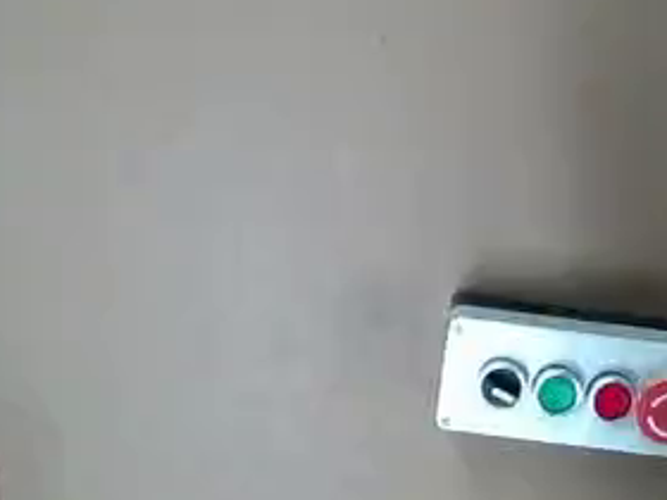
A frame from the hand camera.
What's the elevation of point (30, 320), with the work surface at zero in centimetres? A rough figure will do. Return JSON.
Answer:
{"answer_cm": 0}
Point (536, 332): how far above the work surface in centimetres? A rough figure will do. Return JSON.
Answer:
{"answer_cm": 6}
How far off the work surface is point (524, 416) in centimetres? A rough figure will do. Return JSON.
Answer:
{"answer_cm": 7}
